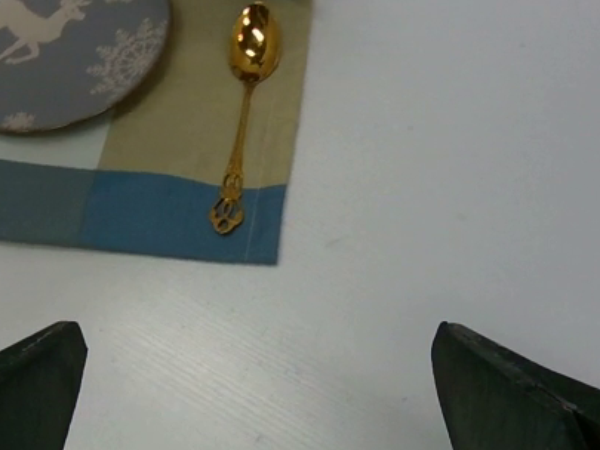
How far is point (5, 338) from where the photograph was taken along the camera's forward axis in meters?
0.39

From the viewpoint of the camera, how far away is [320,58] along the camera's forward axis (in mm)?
499

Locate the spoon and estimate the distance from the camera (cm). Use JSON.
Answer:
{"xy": [245, 107], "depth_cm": 46.9}

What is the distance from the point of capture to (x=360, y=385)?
38.1 centimetres

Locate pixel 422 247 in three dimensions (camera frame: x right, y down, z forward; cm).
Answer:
(8.7, 1.7, 42.6)

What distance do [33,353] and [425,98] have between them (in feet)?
1.38

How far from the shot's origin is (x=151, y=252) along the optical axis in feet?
1.36

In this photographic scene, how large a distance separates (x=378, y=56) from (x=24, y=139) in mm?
297

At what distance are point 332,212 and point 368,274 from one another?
0.178ft

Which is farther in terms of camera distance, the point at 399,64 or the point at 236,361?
the point at 399,64

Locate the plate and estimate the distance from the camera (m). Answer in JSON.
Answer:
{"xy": [48, 33], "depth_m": 0.498}

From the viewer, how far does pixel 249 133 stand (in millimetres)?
459

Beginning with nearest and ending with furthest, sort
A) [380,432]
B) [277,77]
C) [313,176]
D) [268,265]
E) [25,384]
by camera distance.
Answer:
[25,384], [380,432], [268,265], [313,176], [277,77]

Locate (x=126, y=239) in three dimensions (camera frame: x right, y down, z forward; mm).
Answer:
(-126, 10, 417)

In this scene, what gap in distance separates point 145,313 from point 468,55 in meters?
0.34

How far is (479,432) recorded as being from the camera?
4.63 inches

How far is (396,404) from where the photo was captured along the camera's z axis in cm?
37.7

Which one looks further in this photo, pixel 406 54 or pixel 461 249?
pixel 406 54

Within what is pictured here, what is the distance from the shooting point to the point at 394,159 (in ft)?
1.50
